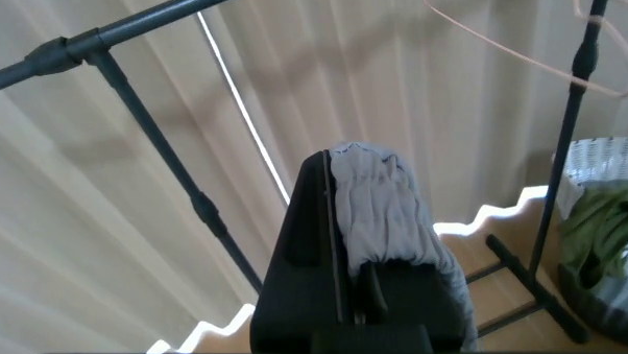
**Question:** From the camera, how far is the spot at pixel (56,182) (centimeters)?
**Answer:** roughly 77.1 cm

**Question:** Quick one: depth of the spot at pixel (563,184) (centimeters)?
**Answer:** roughly 85.6 cm

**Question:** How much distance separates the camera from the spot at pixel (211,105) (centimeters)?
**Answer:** roughly 75.1 cm

